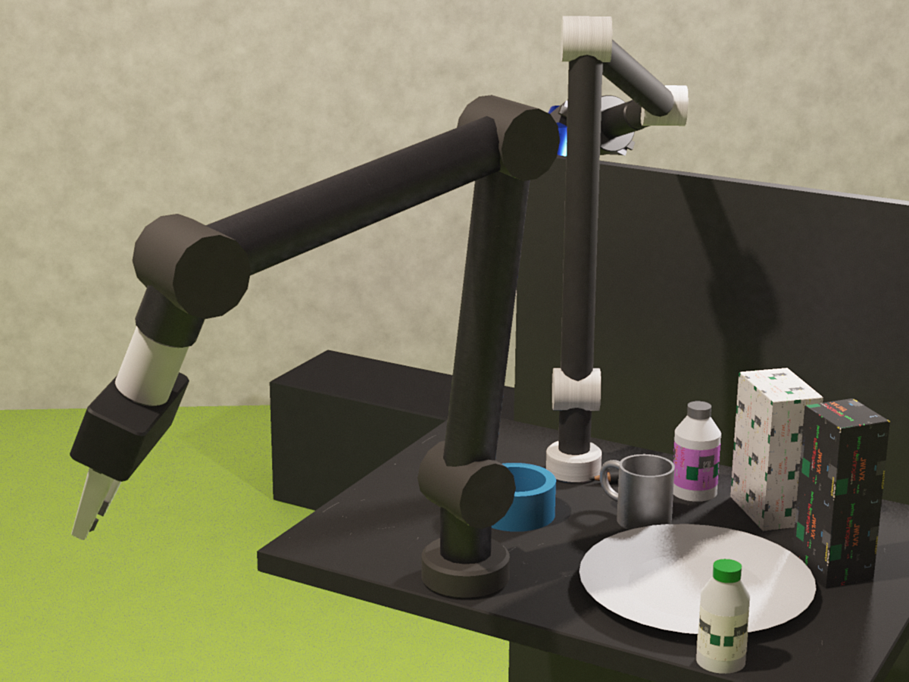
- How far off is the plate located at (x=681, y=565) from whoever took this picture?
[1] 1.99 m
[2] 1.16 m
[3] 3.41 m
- 1
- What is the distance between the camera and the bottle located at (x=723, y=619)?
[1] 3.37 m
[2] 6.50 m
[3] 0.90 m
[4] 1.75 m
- 4
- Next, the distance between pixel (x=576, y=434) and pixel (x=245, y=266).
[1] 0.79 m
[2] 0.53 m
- 1
